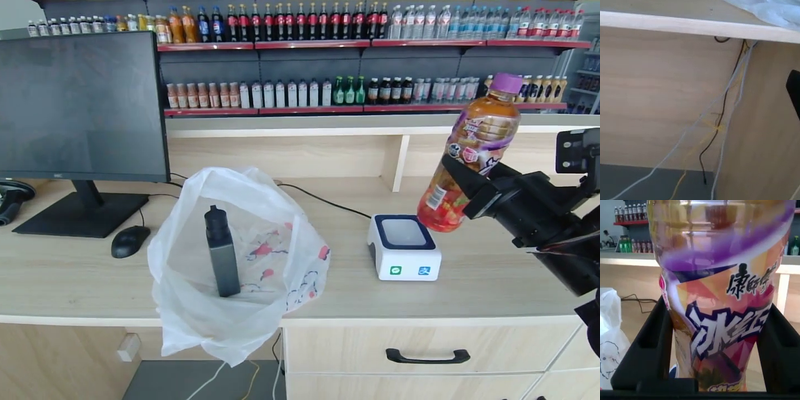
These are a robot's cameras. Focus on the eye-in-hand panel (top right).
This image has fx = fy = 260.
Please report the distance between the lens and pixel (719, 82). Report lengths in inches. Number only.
36.3
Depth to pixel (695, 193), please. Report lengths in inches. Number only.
45.2
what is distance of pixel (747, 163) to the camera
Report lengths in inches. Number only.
32.8
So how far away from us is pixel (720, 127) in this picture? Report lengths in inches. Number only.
41.2
